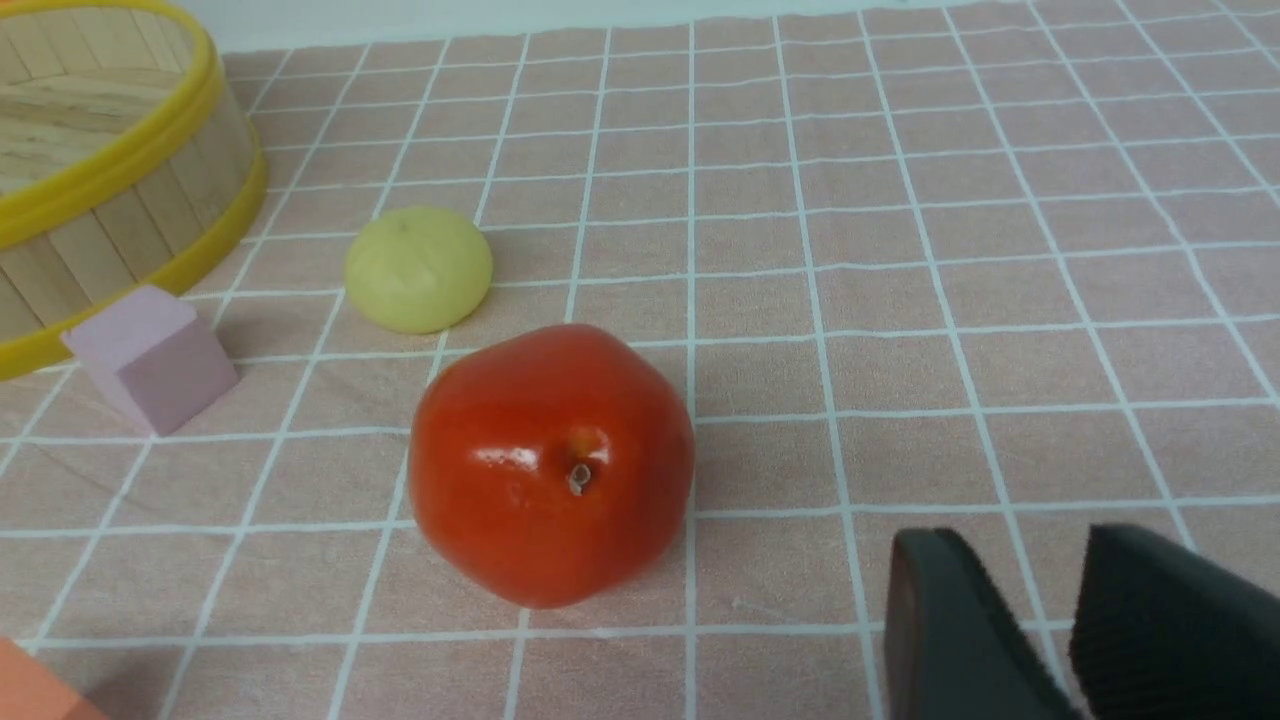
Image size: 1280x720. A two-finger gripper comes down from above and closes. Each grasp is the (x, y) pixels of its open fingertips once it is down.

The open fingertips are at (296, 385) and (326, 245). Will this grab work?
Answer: No

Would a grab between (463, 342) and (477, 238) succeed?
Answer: Yes

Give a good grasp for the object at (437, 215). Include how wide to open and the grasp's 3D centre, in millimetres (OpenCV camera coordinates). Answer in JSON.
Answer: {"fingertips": [[337, 313], [511, 273]], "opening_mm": 69, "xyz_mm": [-93, -33, 362]}

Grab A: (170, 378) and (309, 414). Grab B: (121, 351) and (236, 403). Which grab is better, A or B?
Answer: B

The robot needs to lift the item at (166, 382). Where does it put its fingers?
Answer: [[97, 432], [231, 336]]

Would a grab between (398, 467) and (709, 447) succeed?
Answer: Yes

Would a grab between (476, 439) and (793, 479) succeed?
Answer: No

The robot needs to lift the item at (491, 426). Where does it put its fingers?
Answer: [[389, 504], [709, 423]]

